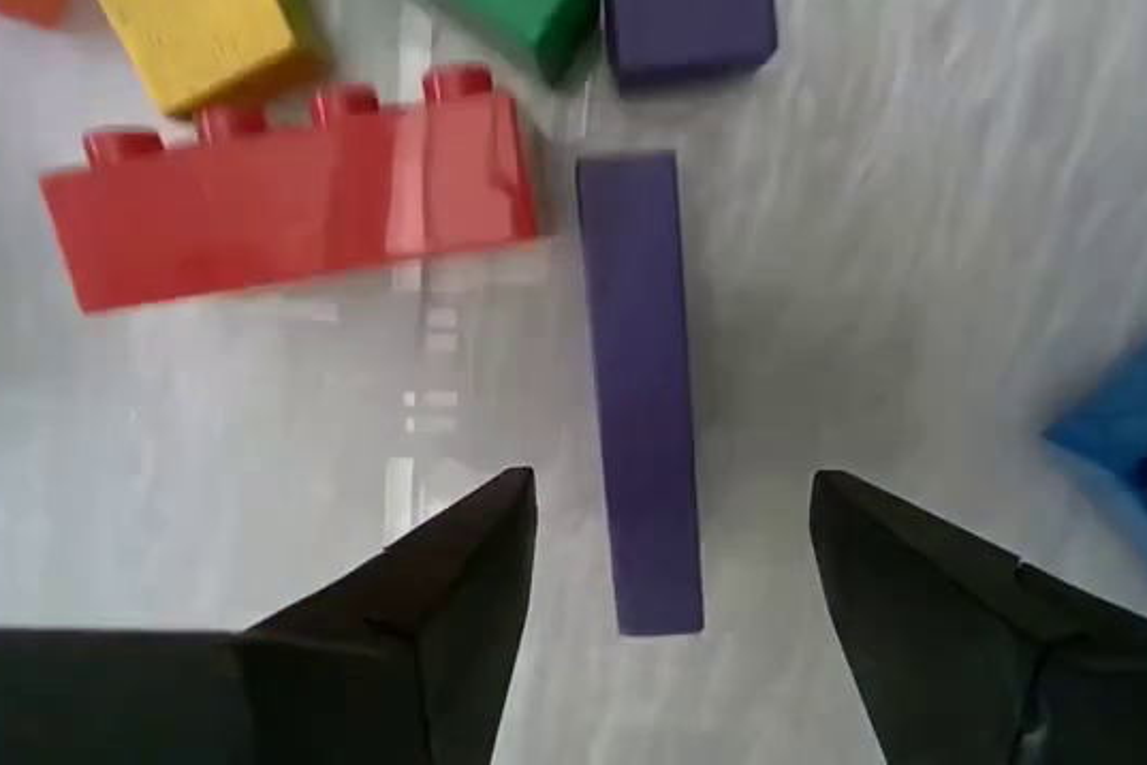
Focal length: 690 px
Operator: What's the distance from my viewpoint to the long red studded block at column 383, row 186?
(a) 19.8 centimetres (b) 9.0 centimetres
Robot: (b)
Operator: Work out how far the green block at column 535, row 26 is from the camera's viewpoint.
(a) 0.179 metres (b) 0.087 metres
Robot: (b)
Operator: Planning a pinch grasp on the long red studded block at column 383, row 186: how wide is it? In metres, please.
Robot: 0.019 metres
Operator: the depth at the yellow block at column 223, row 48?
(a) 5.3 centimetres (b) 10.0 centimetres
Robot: (b)
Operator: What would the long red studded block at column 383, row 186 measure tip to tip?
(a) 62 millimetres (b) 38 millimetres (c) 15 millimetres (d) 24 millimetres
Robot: (a)
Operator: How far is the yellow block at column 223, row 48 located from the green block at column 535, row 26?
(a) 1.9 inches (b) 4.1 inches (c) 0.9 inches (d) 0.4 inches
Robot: (a)
